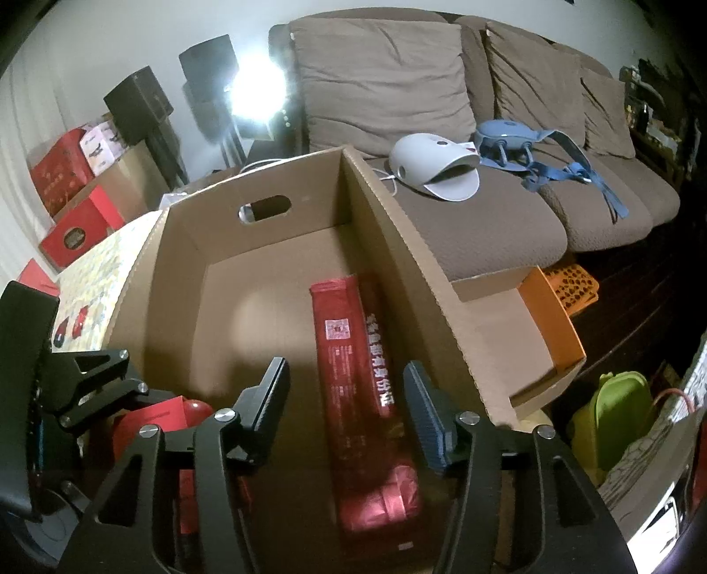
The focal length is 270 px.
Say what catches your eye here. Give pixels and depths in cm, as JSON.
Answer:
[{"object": "brown sofa", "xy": [486, 212], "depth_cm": 50.0}, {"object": "open cardboard box", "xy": [398, 230], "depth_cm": 16.0}, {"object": "long red pouch", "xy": [354, 375], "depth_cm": 20.6}, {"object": "orange crate", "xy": [570, 287], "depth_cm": 64.9}]

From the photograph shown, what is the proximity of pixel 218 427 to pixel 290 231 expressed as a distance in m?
0.306

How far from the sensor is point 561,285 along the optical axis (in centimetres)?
66.2

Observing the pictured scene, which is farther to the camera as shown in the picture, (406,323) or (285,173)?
(285,173)

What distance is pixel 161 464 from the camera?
0.052 metres

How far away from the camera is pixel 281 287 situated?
29.8 cm

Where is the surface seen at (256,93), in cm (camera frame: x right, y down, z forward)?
(-17.7, -39.2, 40.7)

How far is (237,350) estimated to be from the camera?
0.252 meters

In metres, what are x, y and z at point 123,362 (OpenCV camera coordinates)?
(-0.145, 0.045, 0.128)

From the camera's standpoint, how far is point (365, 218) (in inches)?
10.18

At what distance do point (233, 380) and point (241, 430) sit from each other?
0.180 m

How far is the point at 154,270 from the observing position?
22.3cm

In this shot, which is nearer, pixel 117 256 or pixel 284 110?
pixel 117 256

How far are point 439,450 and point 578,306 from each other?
2.862 feet

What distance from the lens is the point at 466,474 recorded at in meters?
0.053

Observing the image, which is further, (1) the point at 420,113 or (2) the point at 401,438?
(1) the point at 420,113

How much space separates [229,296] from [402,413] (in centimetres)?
23.4

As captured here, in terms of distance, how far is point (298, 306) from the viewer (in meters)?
0.276
